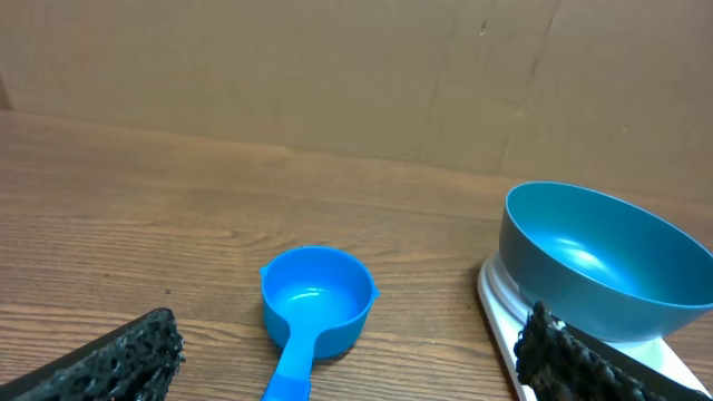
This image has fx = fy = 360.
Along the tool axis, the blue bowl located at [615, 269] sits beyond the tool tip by 8.6 inches.
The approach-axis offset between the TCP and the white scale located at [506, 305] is 6.8 inches.
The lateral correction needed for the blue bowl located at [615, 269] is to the right.
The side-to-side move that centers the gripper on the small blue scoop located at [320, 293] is 1.3 inches left.
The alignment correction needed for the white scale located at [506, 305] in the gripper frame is 5.1 inches right and 5.9 inches down.
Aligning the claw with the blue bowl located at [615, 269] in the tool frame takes 10.0 inches right and 5.7 inches down.
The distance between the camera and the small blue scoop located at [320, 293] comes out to 12.5 inches.
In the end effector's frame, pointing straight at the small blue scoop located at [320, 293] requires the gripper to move down.
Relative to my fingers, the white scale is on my right.
